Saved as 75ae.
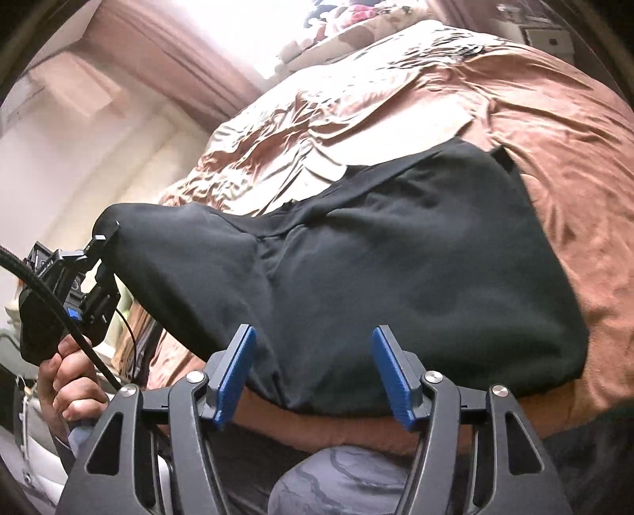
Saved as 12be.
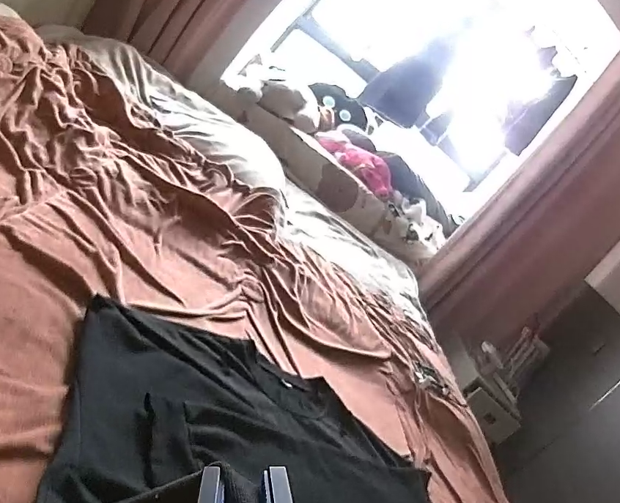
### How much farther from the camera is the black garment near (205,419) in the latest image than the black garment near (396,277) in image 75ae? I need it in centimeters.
24.3 centimetres

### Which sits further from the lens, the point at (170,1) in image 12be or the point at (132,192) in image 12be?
the point at (170,1) in image 12be

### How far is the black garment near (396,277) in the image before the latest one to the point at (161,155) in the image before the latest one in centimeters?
178.8 centimetres

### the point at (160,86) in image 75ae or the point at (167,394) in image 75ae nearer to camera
the point at (167,394) in image 75ae

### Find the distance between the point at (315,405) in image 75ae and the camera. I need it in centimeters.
18.3 centimetres

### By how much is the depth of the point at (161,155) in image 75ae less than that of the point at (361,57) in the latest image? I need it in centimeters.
107.8 centimetres

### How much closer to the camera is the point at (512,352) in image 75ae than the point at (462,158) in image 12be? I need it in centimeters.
246.8 centimetres

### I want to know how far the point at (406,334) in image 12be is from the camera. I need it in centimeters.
122.8 centimetres

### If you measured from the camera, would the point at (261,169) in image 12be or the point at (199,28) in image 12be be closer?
the point at (261,169) in image 12be

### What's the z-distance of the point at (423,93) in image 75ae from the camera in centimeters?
39.4 centimetres

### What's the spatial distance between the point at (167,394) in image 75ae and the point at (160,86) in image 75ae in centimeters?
217.1 centimetres

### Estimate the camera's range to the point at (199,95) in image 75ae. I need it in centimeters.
135.5 centimetres

